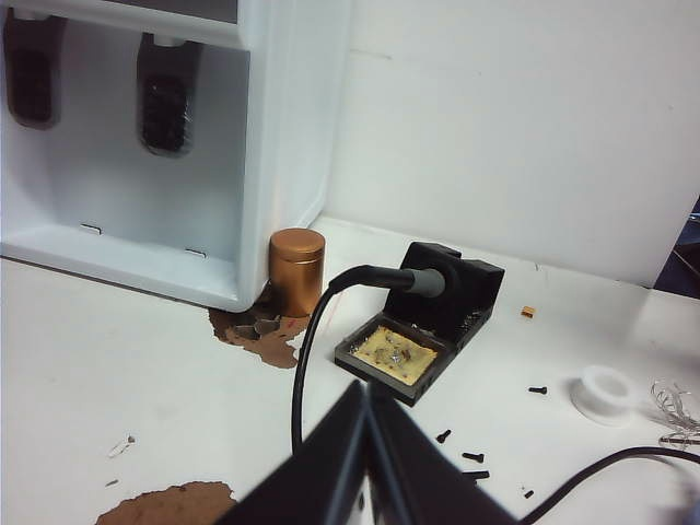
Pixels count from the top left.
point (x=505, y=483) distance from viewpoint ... 12.5 in
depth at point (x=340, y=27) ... 19.0 in
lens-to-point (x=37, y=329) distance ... 14.5 in
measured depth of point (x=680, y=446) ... 14.4 in
